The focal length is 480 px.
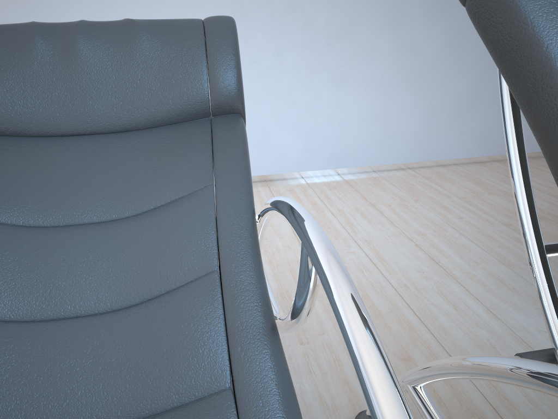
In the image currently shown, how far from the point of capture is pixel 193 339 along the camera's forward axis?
774 millimetres

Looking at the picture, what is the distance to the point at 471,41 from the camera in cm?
311

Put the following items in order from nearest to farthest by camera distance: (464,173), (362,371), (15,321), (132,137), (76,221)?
(362,371)
(15,321)
(76,221)
(132,137)
(464,173)

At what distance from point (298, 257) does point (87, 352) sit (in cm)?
135

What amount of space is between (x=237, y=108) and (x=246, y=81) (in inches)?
74.1

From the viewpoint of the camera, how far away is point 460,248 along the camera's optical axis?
2100 millimetres

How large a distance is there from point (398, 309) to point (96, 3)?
7.46 ft

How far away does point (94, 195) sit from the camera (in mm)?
979

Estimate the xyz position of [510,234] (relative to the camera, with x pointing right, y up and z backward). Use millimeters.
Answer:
(1061, -116, -2217)

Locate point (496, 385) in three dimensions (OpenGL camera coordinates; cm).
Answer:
(58, -47, -129)

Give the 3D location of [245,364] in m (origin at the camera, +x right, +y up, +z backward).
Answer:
(-0.05, -0.24, -0.74)

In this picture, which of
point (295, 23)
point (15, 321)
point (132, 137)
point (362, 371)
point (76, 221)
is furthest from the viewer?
point (295, 23)

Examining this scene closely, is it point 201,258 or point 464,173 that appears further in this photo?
point 464,173

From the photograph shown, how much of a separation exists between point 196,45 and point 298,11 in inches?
75.3

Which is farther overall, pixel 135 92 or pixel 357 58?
pixel 357 58

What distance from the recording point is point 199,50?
1.13 meters

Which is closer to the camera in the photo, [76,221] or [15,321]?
[15,321]

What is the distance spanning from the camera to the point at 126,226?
929 millimetres

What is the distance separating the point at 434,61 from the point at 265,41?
111 cm

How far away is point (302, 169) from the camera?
319 cm

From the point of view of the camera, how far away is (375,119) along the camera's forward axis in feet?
10.4

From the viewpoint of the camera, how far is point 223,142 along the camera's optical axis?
1.06m

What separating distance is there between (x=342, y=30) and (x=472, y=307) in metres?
1.94
